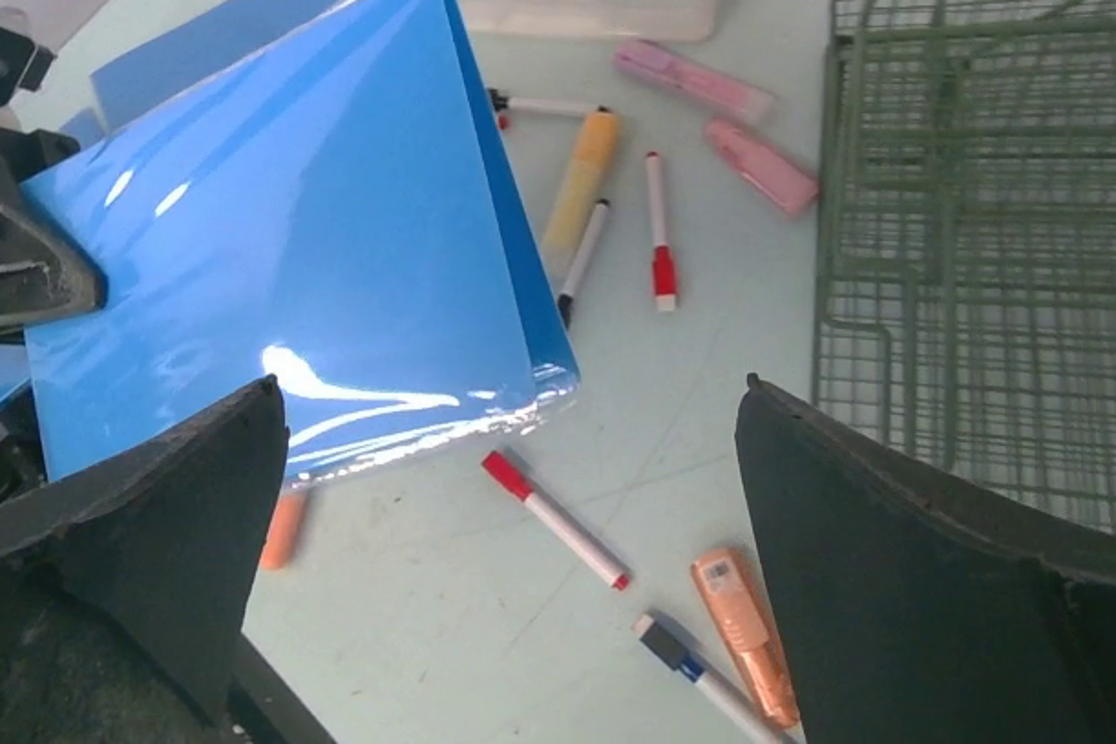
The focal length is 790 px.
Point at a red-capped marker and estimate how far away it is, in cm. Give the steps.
Location: (497, 465)
Endpoints: (486, 456), (625, 585)
Apparent span = sqrt((625 - 486)^2 + (585 - 456)^2) = 190 px
Physical span: about 10.4 cm
Distance = focal length * physical span / apparent span = 790 * 10.4 / 190 = 43.2 cm
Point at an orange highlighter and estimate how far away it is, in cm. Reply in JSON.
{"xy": [740, 611], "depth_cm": 38.8}
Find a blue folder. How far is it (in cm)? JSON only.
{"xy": [293, 218], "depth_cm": 27.8}
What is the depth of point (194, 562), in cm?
10.4
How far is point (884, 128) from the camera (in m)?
0.48
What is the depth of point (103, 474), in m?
0.10
